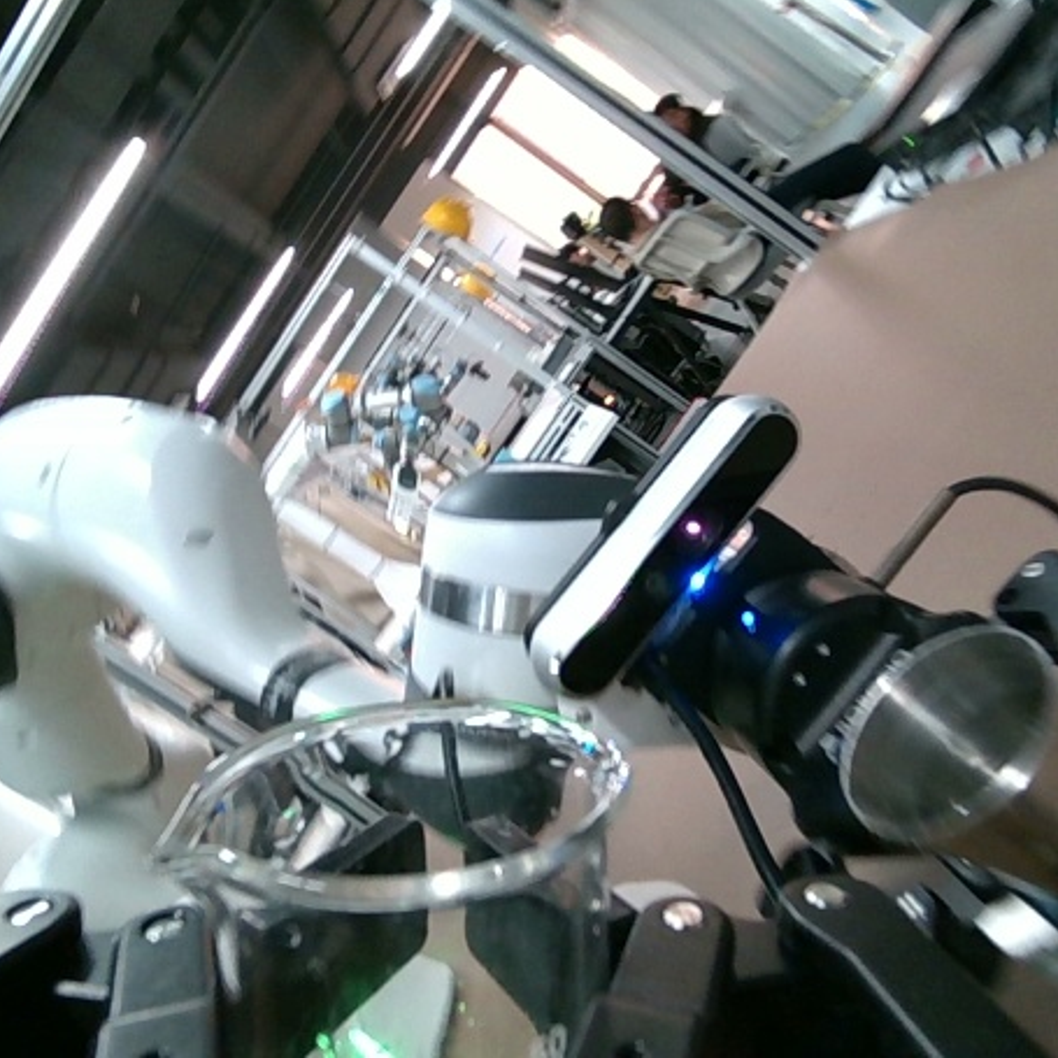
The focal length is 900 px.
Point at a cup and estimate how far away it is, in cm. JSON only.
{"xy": [466, 947], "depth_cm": 9.4}
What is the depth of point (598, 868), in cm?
11.0
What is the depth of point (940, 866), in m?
0.382
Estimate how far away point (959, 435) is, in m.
0.649
